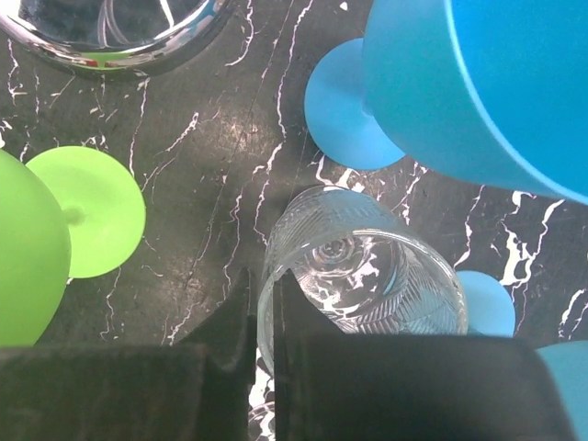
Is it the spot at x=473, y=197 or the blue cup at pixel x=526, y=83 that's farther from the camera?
Of the spot at x=473, y=197 and the blue cup at pixel x=526, y=83, the camera is farther from the spot at x=473, y=197.
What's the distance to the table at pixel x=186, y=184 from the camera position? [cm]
In this image, the depth of the table at pixel x=186, y=184 is roughly 22.6cm.
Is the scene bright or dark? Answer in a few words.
Fairly bright and evenly lit
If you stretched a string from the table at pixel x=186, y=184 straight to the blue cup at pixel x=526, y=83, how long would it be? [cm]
A string stretched from the table at pixel x=186, y=184 to the blue cup at pixel x=526, y=83 would measure 16.8cm.
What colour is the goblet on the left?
The goblet on the left is lime green.
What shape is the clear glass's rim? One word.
Round
